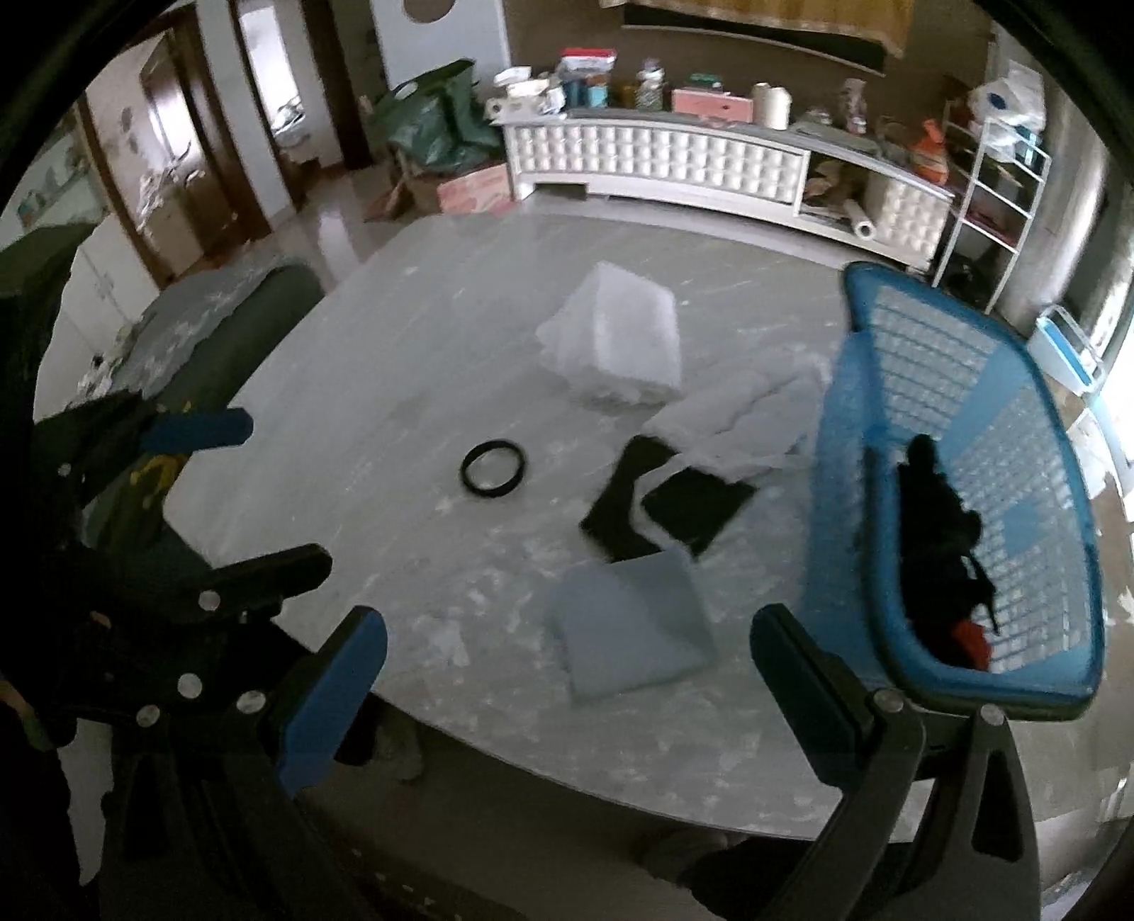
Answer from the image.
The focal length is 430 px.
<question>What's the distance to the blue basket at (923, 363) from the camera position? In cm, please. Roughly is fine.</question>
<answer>Roughly 23 centimetres</answer>
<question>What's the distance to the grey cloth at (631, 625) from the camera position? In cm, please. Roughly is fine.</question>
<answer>Roughly 23 centimetres</answer>
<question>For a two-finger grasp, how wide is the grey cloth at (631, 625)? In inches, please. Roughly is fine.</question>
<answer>Roughly 3 inches</answer>
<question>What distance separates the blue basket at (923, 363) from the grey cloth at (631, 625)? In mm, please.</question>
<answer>Roughly 275 millimetres</answer>
